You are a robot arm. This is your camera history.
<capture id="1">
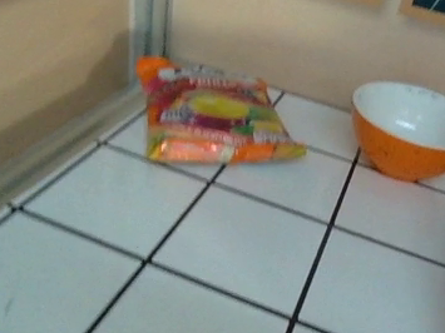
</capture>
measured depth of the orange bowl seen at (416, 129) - 45.6 centimetres
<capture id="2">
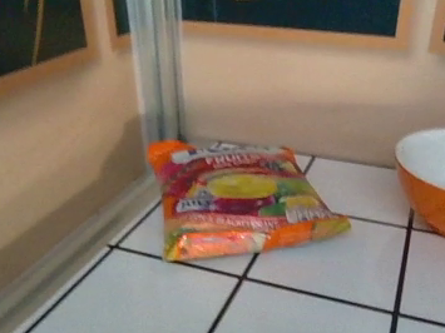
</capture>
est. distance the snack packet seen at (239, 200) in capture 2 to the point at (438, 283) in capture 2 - 14.6 centimetres
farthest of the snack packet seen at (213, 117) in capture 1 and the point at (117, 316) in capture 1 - The snack packet seen at (213, 117) in capture 1
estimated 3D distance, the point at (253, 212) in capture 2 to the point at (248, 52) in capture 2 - 22.2 centimetres
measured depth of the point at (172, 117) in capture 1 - 41.5 centimetres
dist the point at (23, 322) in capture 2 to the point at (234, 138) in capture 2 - 31.4 centimetres
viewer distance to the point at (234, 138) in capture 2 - 55.2 centimetres
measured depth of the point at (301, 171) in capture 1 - 42.5 centimetres
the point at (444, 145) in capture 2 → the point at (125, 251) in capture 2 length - 26.4 centimetres
